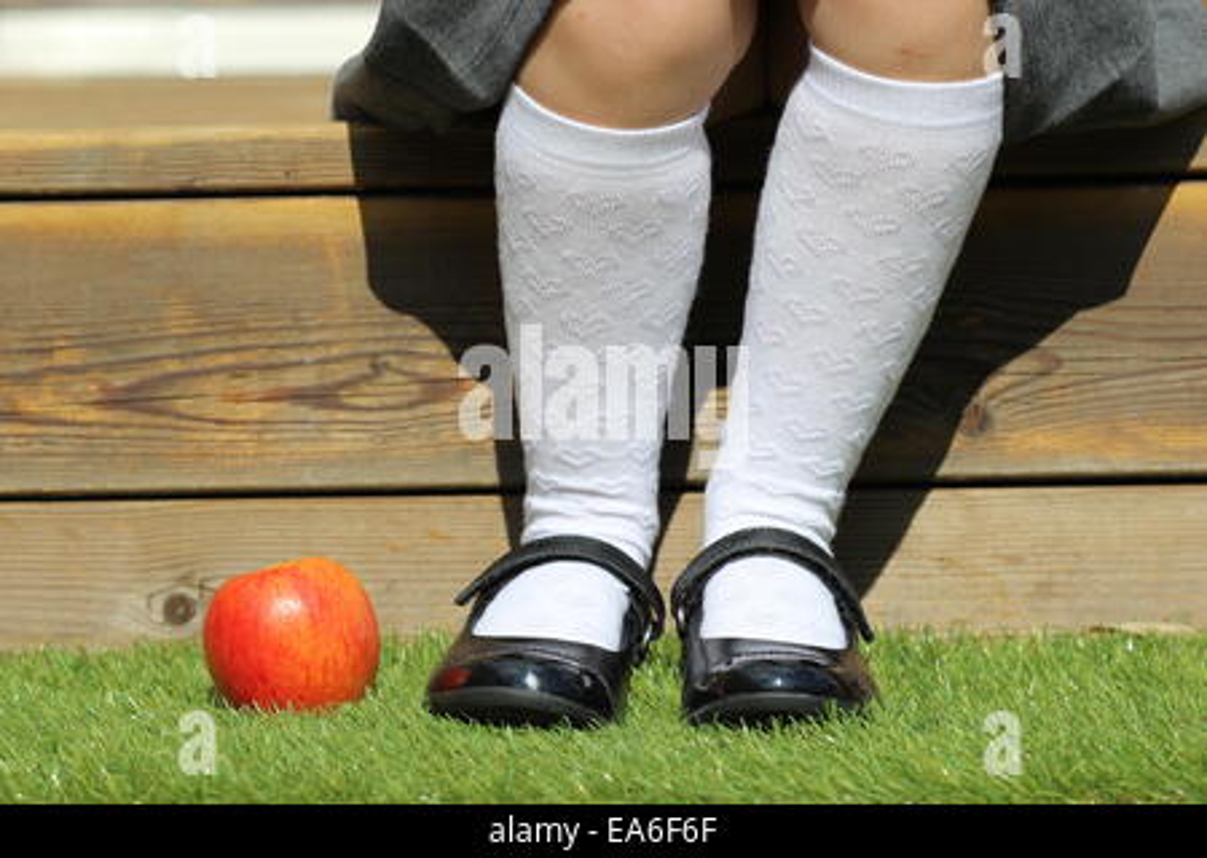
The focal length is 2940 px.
The scene depth at the shoe sole near x=513, y=709 is 3.9ft.
The red apple near x=293, y=636 has a depth from the camera of 4.1ft.
The black patent shoe near x=545, y=660 has a depth from the camera of 3.9ft.
The picture puts the white knee-high sock near x=838, y=317 at a depth of 4.0ft.
The distance separating the white knee-high sock near x=838, y=317 and the black patent shoe near x=545, y=660 is roughly 0.6ft.
